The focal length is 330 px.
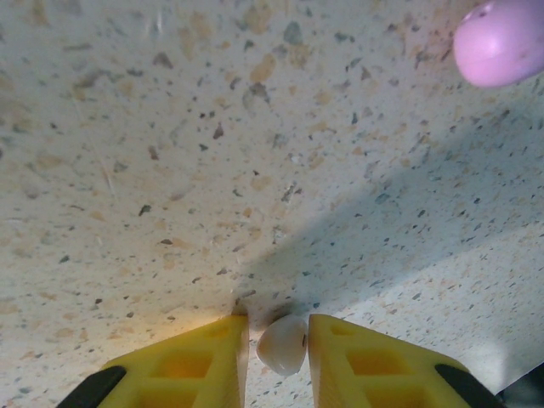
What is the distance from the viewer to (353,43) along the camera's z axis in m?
0.053

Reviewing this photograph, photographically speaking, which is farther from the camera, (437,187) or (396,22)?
(437,187)

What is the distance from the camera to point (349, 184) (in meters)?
0.073

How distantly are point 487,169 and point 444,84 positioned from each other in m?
0.037

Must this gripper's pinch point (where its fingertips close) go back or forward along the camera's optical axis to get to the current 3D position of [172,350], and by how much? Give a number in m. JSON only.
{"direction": "back", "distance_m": 0.023}

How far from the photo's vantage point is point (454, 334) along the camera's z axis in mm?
171

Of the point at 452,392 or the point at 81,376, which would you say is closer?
the point at 452,392

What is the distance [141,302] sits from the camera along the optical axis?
0.236ft

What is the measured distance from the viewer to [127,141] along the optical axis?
50 mm

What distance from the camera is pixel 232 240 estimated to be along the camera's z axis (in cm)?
7.0

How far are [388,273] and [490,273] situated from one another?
6.4 cm

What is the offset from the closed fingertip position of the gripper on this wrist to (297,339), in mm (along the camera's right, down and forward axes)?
(6, 3, 1)

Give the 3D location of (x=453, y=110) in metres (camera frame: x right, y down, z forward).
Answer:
(0.038, -0.021, 0.070)

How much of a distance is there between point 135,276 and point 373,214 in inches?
2.22

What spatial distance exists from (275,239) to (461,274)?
91 mm

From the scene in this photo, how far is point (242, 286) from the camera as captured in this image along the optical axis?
81 mm

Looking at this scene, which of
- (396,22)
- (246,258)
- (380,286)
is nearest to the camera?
(396,22)

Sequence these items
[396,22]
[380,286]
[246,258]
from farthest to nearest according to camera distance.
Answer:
[380,286] → [246,258] → [396,22]

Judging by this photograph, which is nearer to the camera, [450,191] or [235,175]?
[235,175]

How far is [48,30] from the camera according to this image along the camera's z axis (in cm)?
3.8

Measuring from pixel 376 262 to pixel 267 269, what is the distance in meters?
0.036

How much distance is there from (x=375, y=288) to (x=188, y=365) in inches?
2.49

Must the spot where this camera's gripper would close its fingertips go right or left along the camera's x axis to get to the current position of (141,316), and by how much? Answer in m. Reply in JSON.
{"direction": "left", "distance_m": 0.031}

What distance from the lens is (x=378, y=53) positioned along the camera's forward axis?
0.056 metres

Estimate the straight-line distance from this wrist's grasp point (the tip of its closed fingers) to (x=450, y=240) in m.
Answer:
0.062

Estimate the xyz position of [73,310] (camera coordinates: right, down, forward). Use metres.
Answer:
(-0.040, 0.021, 0.066)

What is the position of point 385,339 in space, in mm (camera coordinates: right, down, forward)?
(25, 29, 73)
